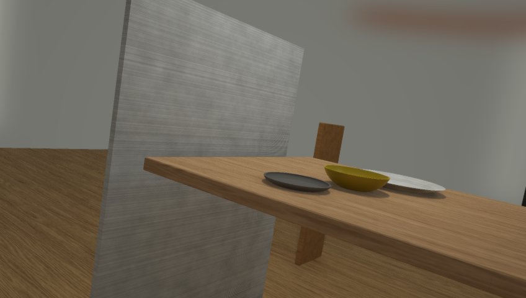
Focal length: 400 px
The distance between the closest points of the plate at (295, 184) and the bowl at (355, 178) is 1.2 inches.
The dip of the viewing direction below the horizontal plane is 6°.
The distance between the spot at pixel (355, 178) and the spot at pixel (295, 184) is 5.2 inches.
